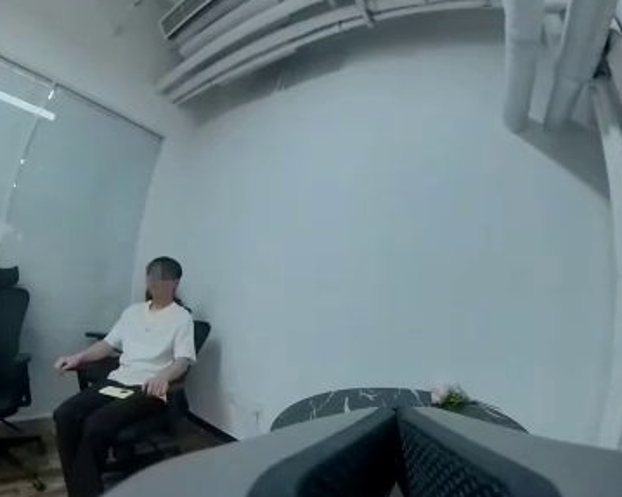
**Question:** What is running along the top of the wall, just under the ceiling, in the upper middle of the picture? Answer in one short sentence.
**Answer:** They are pale pipes or conduits.

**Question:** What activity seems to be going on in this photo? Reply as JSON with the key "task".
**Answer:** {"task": "no handling task is evident; someone is sitting in an office chair"}

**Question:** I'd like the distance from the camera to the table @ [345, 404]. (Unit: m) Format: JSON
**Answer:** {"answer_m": 0.898}

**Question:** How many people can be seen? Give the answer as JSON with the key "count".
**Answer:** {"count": 1}

